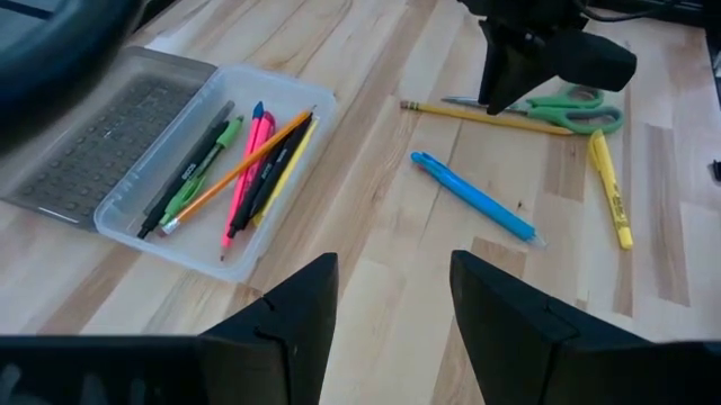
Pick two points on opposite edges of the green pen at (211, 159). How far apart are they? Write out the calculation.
Real size ≈ 13.5 cm
Edge pixels: (162, 226), (242, 118)
Size in pixels = √((242 − 162)² + (226 − 118)²) = 134 px
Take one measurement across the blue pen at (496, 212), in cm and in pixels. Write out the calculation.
Real size ≈ 14.9 cm
Edge pixels: (411, 153), (544, 246)
Size in pixels = √((544 − 411)² + (246 − 153)²) = 162 px
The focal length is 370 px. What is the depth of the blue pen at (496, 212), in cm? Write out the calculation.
Depth = focal length × real size / size in pixels = 370 × 14.9 / 162 = 34.0 cm
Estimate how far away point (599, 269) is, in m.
0.311
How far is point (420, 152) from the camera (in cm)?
37.9
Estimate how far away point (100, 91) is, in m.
0.405
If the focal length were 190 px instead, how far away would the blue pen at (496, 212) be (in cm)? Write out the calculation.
Depth = focal length × real size / size in pixels = 190 × 14.9 / 162 = 17.5 cm
